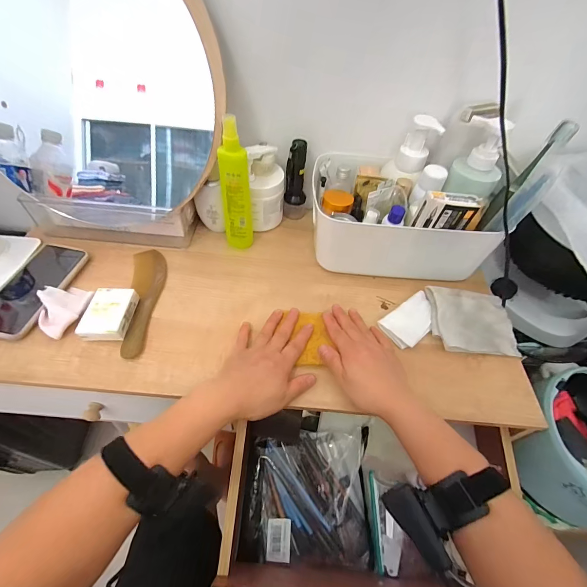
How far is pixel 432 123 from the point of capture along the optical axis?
45.5cm

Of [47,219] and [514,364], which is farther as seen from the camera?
[47,219]

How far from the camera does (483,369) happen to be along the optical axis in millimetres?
442

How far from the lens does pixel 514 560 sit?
247 mm

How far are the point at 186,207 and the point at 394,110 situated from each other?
0.390 metres

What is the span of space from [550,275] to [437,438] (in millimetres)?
390

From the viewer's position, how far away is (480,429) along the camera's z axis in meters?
0.480

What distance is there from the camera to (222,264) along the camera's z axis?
54.2 cm

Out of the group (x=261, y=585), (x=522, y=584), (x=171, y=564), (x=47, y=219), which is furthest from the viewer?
(x=47, y=219)

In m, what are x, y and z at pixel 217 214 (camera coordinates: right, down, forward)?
(-0.131, -0.136, 0.540)

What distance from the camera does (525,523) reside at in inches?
10.01

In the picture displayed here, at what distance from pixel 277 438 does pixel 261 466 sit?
0.042 metres

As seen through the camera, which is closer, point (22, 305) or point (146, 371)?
point (146, 371)

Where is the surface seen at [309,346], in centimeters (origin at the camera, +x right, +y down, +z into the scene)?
(2.2, 7.2, 43.0)

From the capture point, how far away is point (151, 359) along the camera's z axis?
0.419 metres

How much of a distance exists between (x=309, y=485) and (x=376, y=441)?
0.121 m

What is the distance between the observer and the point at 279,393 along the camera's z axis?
36.8cm

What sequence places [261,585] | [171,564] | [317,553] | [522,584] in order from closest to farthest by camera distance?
[522,584] → [261,585] → [317,553] → [171,564]

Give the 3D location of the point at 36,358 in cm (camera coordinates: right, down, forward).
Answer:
(-33.4, 8.5, 40.7)

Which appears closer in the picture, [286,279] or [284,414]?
[284,414]

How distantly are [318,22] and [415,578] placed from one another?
0.813 metres

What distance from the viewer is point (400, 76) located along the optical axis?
51.8 centimetres

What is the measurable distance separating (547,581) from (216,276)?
1.619ft
